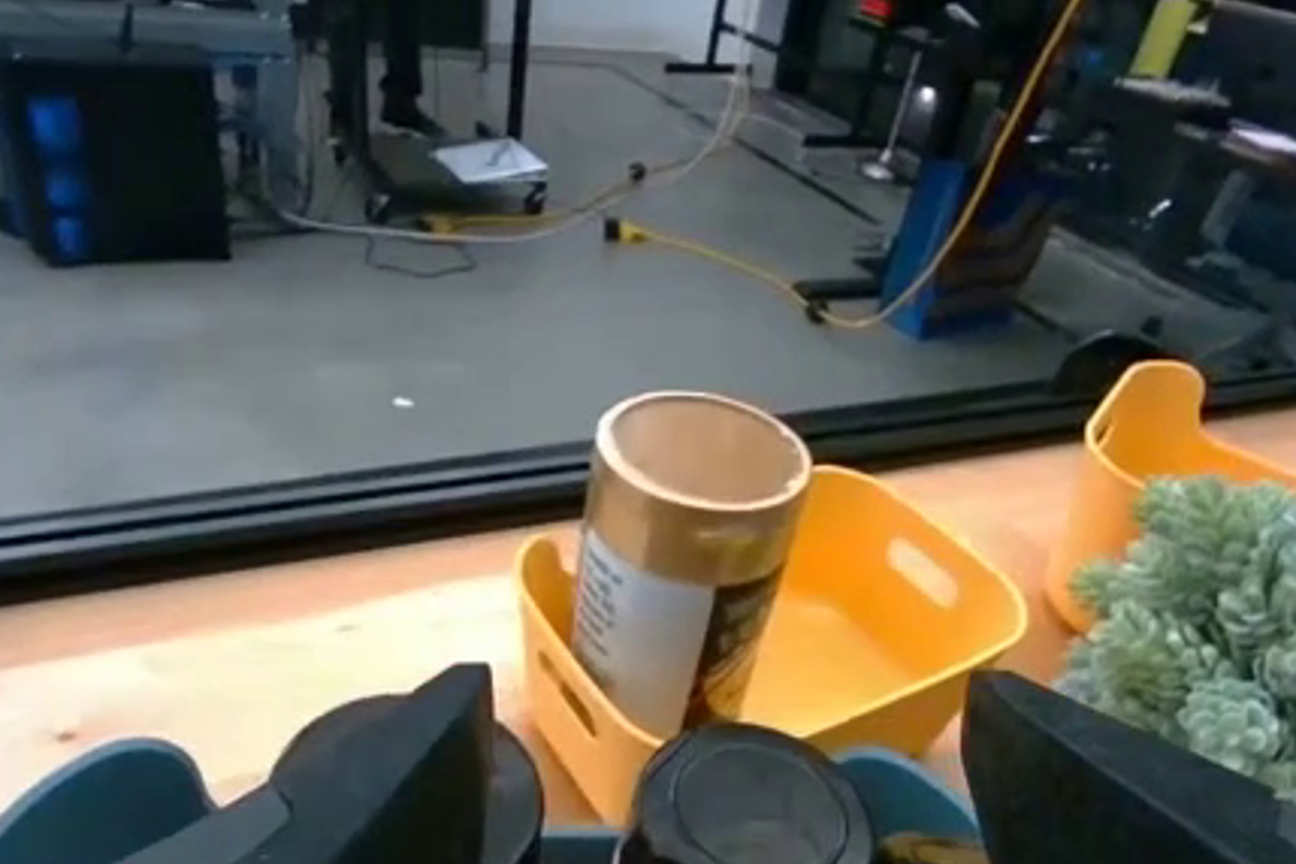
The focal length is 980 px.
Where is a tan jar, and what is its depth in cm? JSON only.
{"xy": [681, 566], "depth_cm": 25.3}
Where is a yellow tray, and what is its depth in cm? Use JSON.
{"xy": [910, 608], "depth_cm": 36.3}
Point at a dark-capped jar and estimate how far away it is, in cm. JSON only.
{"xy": [744, 823], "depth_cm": 17.4}
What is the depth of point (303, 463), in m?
1.947
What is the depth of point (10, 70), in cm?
220.5
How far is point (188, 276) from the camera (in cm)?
257.2
